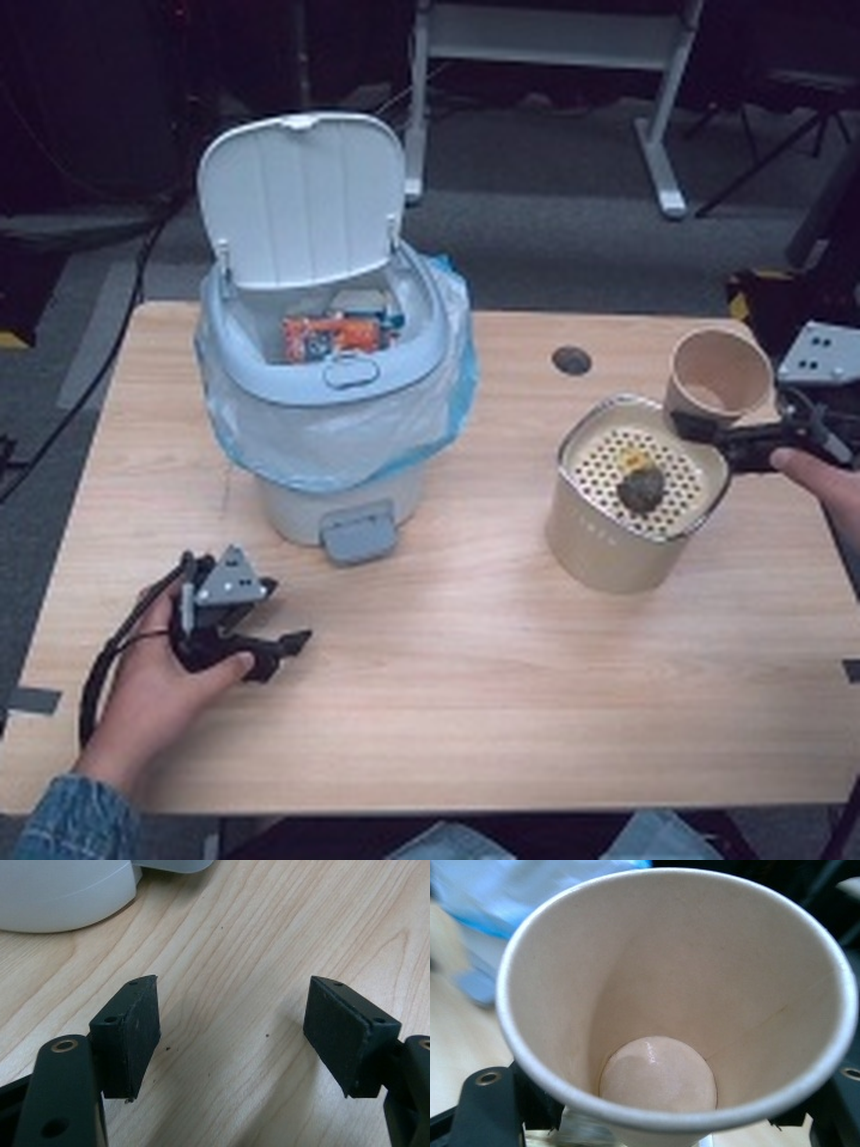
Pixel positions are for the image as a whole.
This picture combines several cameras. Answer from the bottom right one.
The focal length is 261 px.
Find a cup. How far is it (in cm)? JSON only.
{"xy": [678, 980], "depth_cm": 12.5}
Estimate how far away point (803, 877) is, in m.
1.361
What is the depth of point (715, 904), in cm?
9.0
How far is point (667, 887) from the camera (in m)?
0.091
